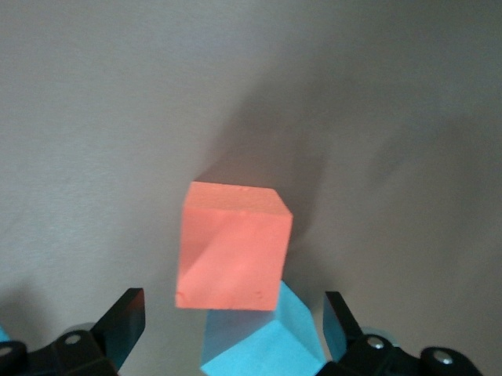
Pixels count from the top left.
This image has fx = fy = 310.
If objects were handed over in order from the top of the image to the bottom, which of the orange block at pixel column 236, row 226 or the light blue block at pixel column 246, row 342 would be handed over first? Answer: the orange block
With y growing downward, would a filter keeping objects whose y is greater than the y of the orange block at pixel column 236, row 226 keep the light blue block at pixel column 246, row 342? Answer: yes
